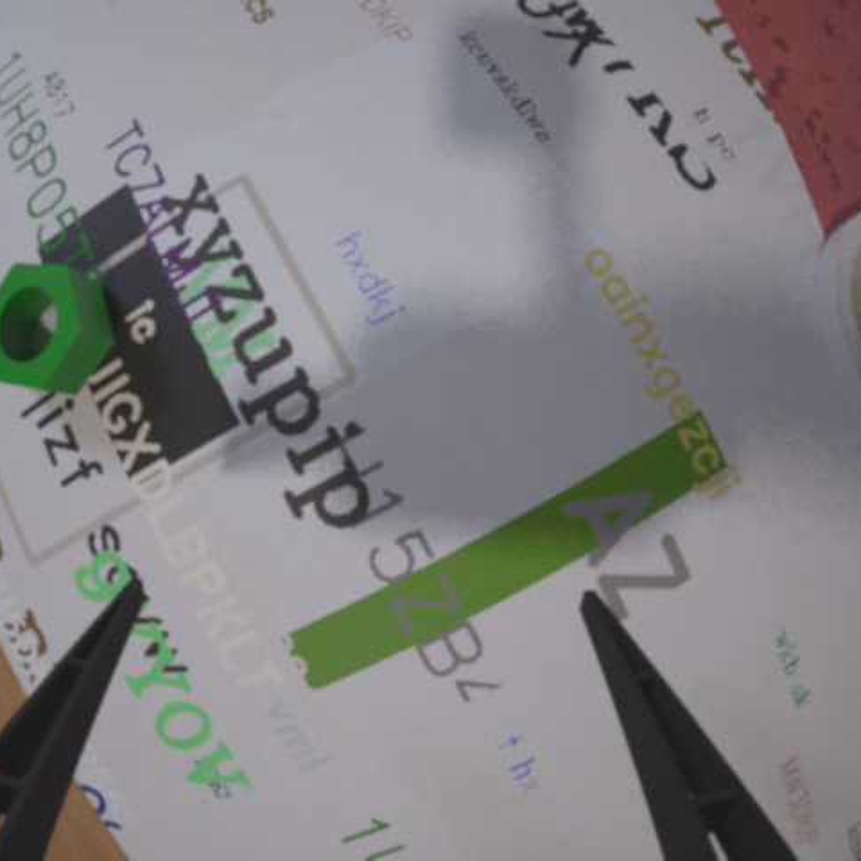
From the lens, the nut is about 7.0 inches away.
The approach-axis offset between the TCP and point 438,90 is 3.9 inches.
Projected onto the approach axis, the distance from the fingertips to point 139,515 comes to 2.0 inches.
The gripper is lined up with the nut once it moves 4.5 inches left and 1.9 inches up.
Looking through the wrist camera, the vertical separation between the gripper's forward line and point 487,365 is 1.4 inches up.
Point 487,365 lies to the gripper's right.
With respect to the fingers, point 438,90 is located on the right.
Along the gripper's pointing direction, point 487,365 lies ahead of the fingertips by 2.3 inches.
